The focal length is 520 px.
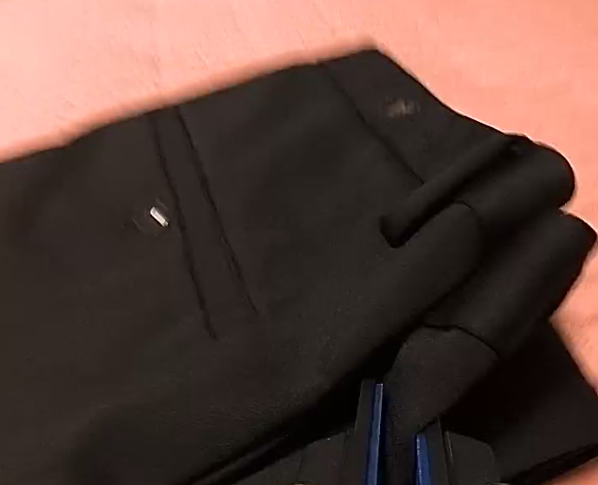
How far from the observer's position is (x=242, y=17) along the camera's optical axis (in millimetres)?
347

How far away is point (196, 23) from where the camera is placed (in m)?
0.35

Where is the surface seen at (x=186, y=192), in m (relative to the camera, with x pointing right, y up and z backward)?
(-0.051, 0.023, -0.231)

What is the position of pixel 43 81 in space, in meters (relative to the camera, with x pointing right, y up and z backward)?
(-0.179, 0.109, -0.313)

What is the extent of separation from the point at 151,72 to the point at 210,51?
1.57 inches

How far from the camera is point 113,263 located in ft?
0.69

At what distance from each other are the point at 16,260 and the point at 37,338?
4.9 centimetres

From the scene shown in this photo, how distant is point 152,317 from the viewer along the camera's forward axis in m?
0.19

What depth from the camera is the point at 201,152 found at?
0.816ft

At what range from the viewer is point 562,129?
243mm

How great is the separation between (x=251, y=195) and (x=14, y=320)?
118 mm

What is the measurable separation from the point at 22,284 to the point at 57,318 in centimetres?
3.2

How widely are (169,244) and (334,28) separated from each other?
0.652ft

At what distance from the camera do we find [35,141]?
0.27m

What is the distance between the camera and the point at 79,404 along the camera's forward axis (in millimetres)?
165

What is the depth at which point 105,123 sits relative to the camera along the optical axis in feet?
0.90

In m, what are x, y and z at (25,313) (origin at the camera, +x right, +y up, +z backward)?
(-0.119, -0.028, -0.200)
